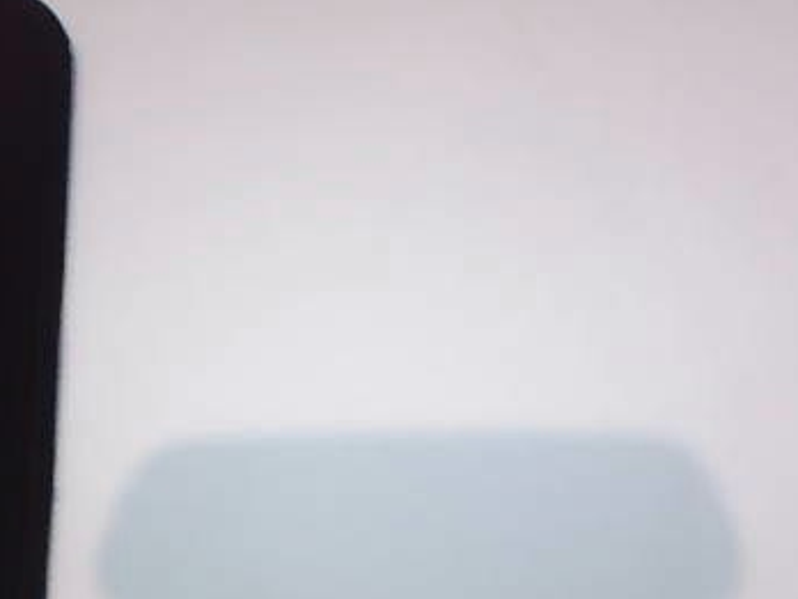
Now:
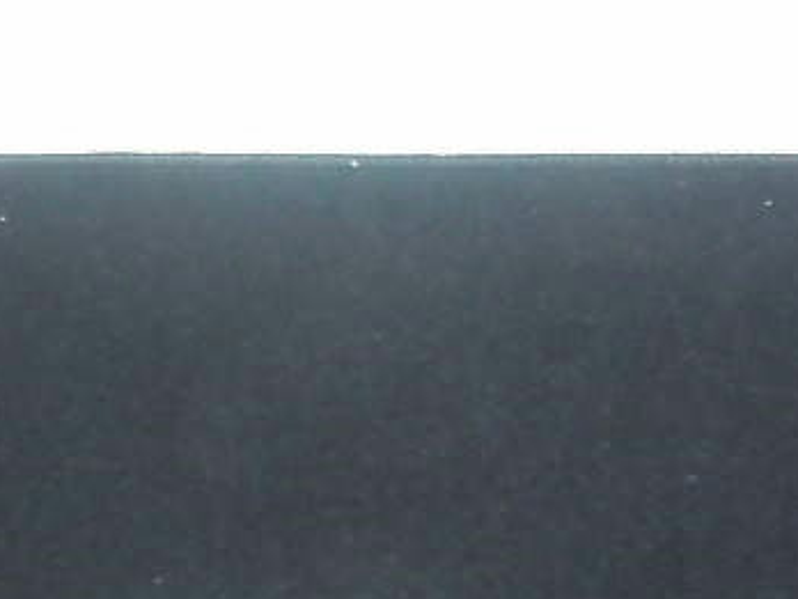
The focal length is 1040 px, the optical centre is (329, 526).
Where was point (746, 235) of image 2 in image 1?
out of view
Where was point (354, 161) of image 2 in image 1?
out of view
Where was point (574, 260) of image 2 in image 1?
out of view
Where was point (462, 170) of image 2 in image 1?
out of view
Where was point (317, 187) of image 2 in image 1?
out of view
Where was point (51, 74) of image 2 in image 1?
out of view
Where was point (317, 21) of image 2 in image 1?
out of view
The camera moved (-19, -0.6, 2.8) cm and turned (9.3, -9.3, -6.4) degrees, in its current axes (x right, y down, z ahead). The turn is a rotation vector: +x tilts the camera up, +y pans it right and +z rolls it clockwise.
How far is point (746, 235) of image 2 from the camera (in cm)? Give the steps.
In image 1: out of view, so can't triangulate
Depth ≈ 16.8 cm
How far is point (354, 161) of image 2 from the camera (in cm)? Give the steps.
In image 1: out of view, so can't triangulate
Depth ≈ 18.7 cm
